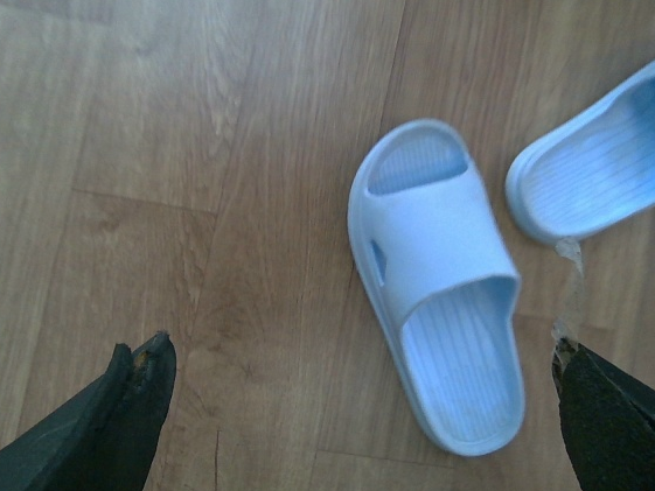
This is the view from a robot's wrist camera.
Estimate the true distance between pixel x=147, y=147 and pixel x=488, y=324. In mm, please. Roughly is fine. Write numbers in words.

two hundred eighty-five millimetres

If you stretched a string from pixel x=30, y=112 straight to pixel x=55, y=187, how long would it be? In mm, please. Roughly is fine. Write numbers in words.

fifty-eight millimetres

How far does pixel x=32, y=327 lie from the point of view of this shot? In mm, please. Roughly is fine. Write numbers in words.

three hundred twenty-nine millimetres

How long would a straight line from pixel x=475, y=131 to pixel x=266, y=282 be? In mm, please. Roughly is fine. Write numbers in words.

two hundred millimetres

